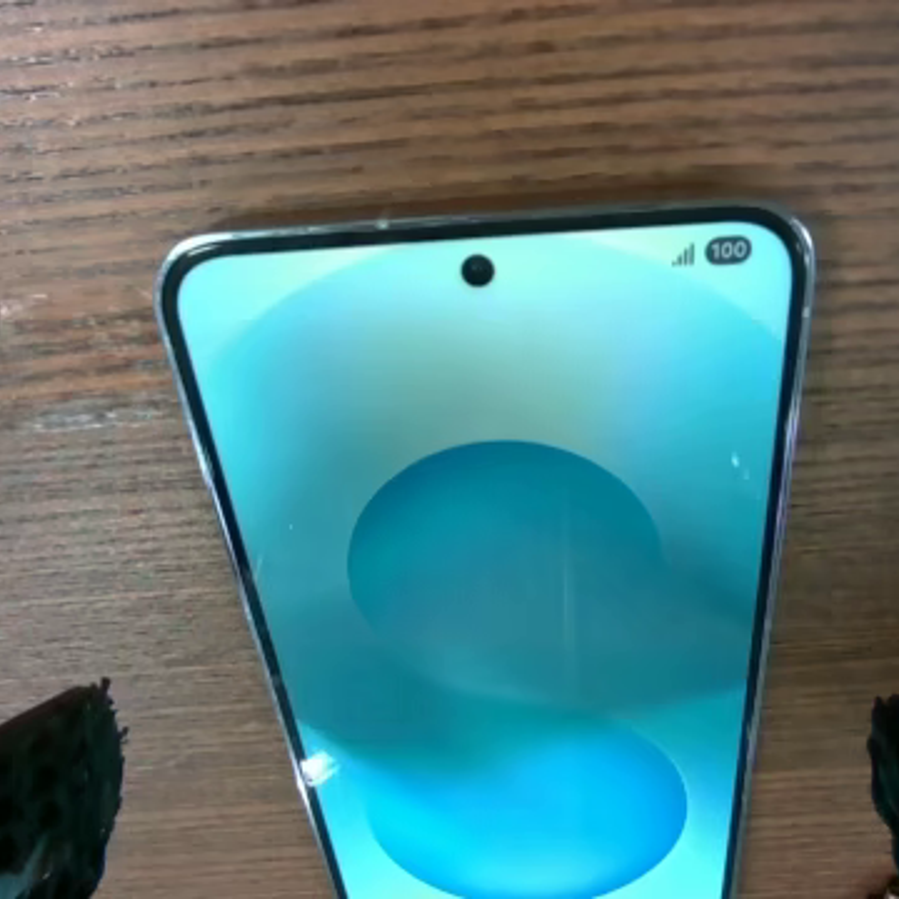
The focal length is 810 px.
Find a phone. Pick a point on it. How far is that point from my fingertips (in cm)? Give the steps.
Where the fingertips would meet: pixel (505, 739), depth ≈ 9.5 cm
Phone: pixel (493, 390), depth ≈ 9.2 cm
Forward = object depth − fingertip depth = 9.2 − 9.5 = -0.3 cm
Right of the fingertips ≈ -0.1 cm
Down from the fingertips ≈ -4.1 cm
Distance = √(forward² + right² + down²) = √((-0.3)² + (-0.1)² + (-4.1)²) = 4.1 cm
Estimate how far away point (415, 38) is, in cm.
8.2
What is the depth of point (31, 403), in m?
0.101
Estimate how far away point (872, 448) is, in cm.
10.7
